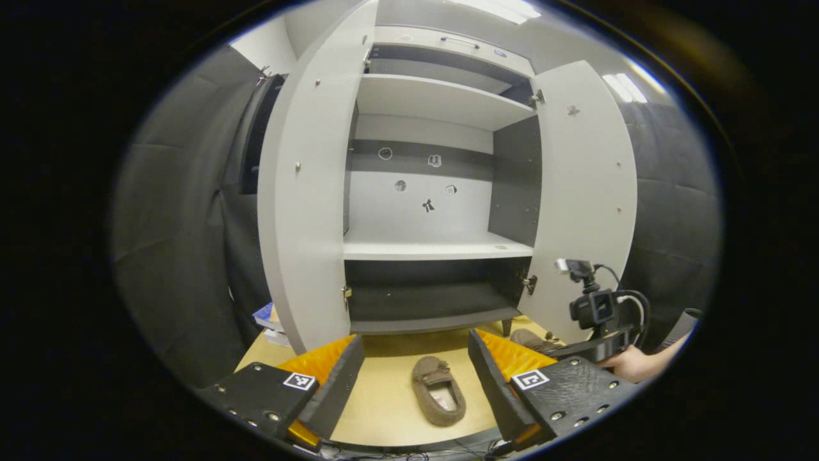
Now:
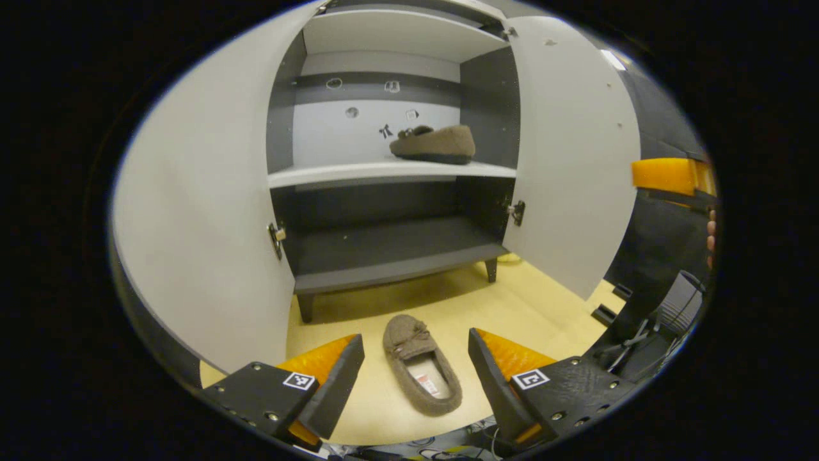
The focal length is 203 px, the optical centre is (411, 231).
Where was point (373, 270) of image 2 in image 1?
[413, 323]
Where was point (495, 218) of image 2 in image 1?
[513, 286]
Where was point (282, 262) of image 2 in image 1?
[346, 312]
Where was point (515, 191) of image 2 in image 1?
[530, 266]
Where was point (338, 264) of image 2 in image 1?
[384, 316]
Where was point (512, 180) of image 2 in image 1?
[528, 258]
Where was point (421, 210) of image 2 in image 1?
[453, 274]
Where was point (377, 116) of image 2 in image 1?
[421, 191]
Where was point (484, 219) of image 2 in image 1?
[504, 287]
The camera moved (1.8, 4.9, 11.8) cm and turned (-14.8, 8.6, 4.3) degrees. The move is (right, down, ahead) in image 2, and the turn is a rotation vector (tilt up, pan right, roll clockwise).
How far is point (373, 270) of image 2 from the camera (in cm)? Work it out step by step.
Same point in image 1: (413, 323)
Lens distortion: too large to triangulate
Estimated depth ≈ 35.3 cm
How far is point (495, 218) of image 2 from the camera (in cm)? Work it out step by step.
Same point in image 1: (513, 286)
Lens distortion: too large to triangulate
Estimated depth ≈ 46.4 cm
